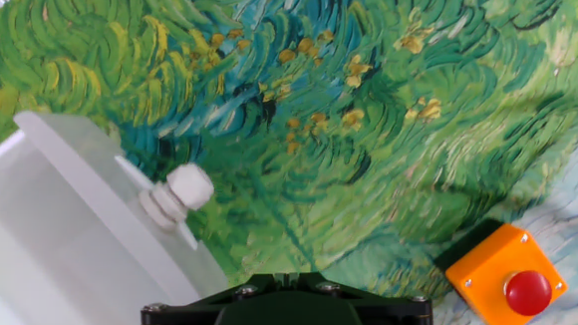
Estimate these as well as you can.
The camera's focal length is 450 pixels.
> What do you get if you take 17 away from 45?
28
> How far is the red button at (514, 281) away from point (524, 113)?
roughly 17.2cm
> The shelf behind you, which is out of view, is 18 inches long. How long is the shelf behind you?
18 inches
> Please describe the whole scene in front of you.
I'm looking at a surface covered in swirling green, yellow and blue brushstrokes, like a painting of plants. A white open drawer with a pale knob is on the left, and an orange box with a round red button is at the lower right. Part of my dark gripper is visible at the bottom edge.
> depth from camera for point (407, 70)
roughly 43.9cm
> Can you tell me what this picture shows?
It shows a white drawer with a pale knob and an orange box with a red button, over a surface with a green, painterly pattern.
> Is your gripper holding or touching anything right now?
No, my gripper doesn't appear to be holding anything.
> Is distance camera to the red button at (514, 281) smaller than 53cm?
yep
